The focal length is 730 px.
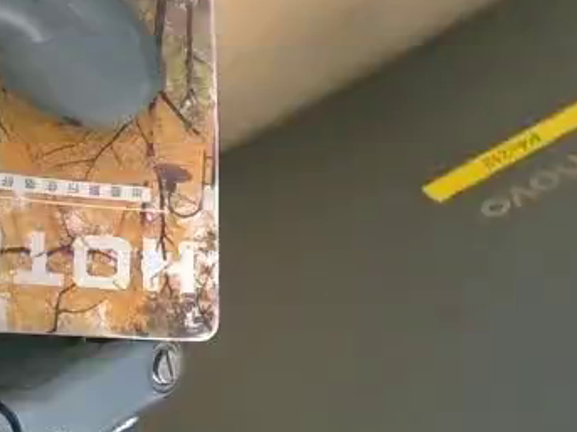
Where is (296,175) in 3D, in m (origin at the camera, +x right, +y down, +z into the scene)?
(0.002, -0.018, 0.336)

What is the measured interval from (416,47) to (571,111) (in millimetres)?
96

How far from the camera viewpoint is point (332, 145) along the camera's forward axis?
343 mm

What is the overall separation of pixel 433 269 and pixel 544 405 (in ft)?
0.203

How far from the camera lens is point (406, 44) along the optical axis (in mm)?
373

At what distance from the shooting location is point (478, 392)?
0.760ft

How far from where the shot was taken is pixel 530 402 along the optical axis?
225 millimetres

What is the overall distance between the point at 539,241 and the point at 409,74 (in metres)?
0.126

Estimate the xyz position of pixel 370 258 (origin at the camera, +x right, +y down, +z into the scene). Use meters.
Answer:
(0.029, 0.016, 0.285)

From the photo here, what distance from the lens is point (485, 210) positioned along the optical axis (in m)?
0.282

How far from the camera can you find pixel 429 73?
1.166ft

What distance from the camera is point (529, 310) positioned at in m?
0.246

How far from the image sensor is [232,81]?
0.339 m

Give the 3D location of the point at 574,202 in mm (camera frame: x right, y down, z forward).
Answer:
(94, -5, 271)

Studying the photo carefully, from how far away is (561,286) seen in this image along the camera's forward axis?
249mm

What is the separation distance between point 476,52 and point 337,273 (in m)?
0.134
